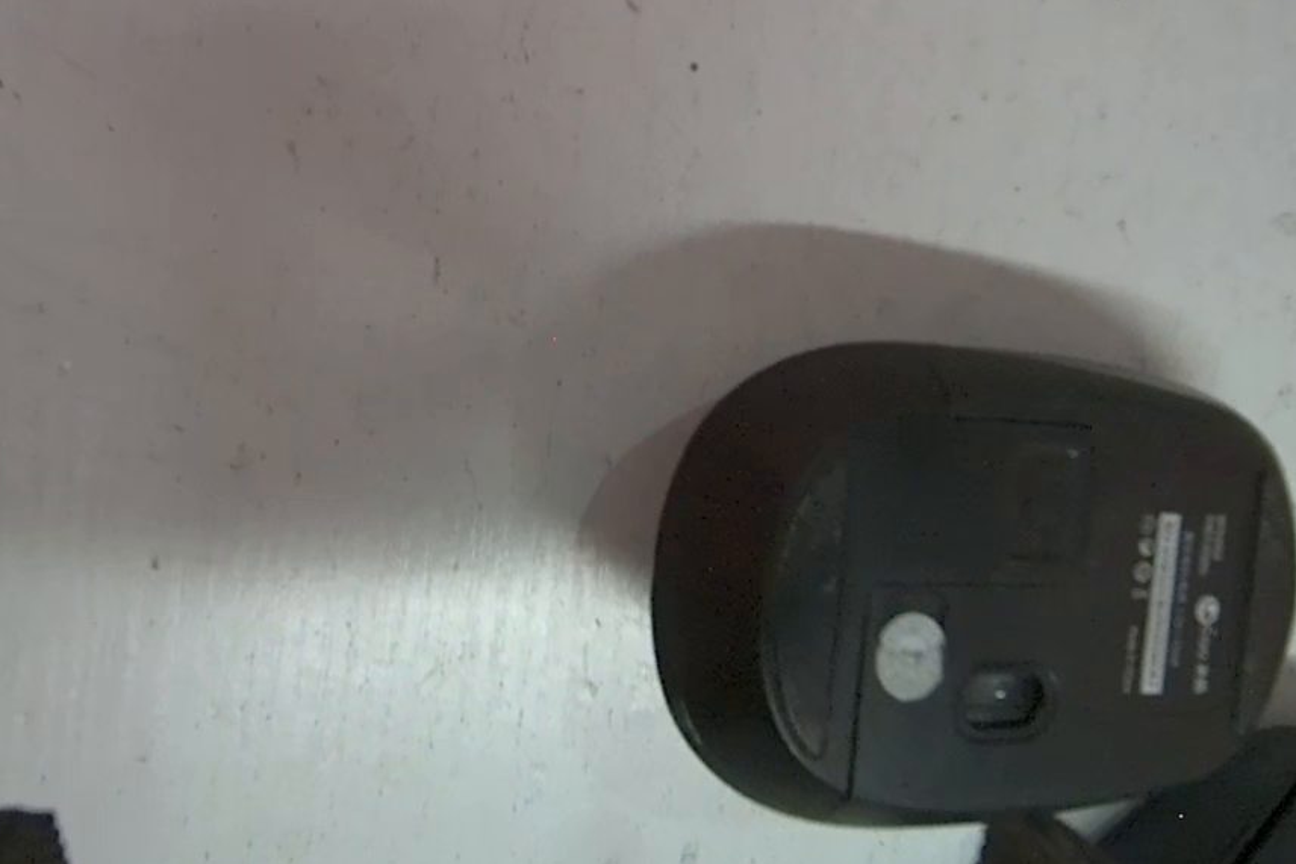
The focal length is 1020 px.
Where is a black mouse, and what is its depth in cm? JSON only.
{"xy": [978, 550], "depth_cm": 12.9}
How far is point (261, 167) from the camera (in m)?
0.138
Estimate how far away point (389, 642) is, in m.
0.150
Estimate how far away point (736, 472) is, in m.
0.132
